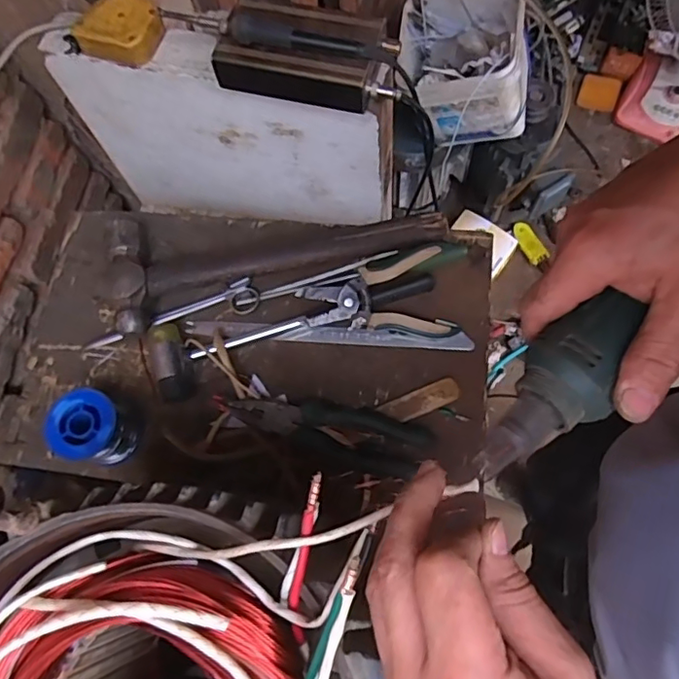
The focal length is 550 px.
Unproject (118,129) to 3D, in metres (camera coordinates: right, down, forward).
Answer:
(-0.261, -0.248, 0.672)

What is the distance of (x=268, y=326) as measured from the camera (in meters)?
0.58

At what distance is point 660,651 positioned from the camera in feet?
0.94

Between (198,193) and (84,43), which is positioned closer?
(84,43)

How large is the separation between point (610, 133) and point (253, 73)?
1.33m

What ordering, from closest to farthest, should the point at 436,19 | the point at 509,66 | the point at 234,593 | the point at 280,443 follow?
the point at 234,593 < the point at 280,443 < the point at 509,66 < the point at 436,19

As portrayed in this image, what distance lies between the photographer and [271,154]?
2.090 ft

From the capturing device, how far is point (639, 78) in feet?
4.68

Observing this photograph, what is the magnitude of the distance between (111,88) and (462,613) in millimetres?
618

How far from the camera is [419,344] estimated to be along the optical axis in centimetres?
56.5

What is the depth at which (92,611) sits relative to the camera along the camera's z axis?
0.25m

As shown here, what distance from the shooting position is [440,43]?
1.04 metres

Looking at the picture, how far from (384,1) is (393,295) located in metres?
0.93

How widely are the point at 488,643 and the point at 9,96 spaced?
2.846ft

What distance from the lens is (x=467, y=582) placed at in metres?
0.20

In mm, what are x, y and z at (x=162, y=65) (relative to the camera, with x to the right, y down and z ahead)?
(-174, -272, 561)

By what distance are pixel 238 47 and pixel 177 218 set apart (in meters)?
0.21

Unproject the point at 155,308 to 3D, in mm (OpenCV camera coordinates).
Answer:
(-195, -33, 603)

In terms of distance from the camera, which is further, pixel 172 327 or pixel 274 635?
pixel 172 327

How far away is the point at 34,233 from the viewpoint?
85.1cm

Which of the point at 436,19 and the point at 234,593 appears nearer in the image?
the point at 234,593

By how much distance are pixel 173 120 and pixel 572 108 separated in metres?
1.29

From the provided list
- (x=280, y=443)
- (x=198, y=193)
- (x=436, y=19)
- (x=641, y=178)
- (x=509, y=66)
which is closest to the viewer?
(x=641, y=178)
